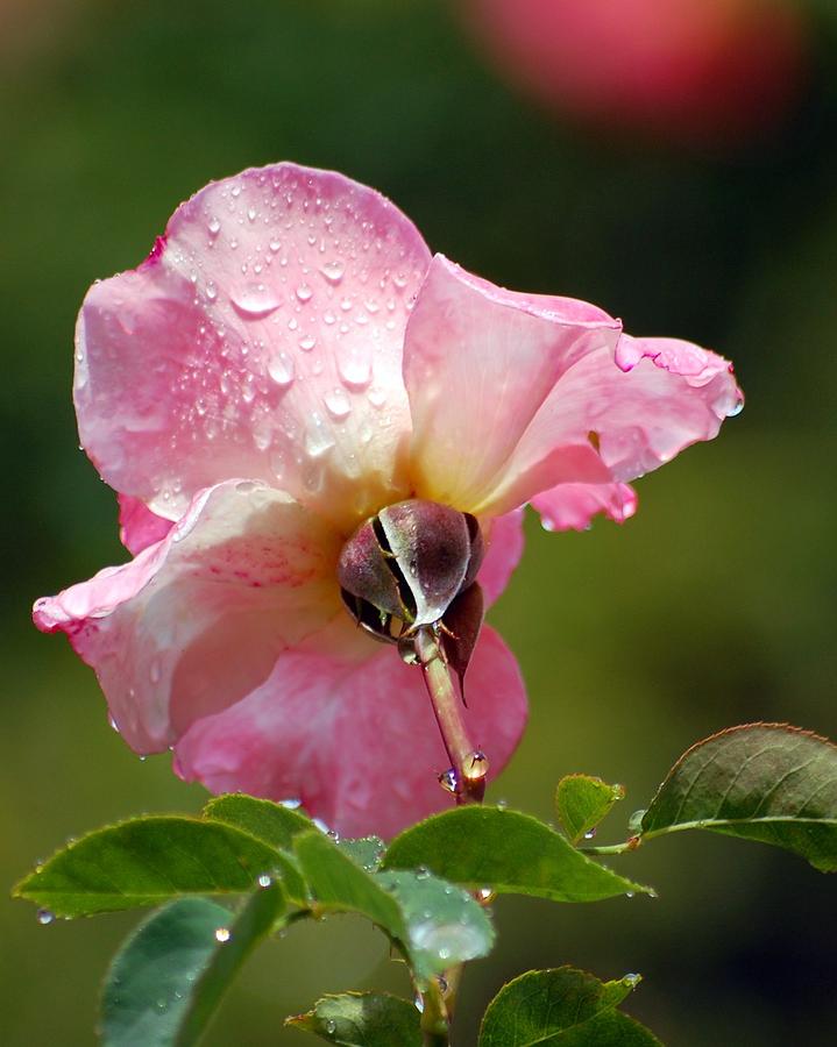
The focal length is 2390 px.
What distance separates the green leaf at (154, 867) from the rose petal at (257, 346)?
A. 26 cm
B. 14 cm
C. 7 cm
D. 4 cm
C
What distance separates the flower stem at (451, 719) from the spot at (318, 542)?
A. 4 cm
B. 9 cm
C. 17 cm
A
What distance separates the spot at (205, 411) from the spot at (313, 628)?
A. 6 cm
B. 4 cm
B
